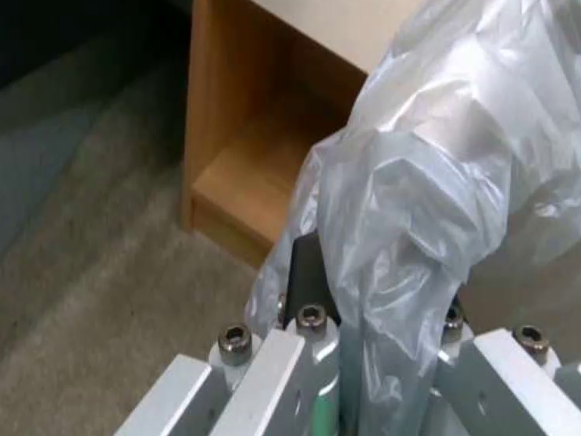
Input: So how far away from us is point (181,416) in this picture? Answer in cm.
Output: 7.8 centimeters
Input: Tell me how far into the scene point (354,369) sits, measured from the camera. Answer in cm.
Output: 9.8 centimeters
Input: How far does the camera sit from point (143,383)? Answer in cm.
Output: 43.0 centimeters
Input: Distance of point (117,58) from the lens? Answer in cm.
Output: 61.3 centimeters
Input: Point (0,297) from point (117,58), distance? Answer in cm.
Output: 30.9 centimeters
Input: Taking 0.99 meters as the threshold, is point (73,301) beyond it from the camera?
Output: No
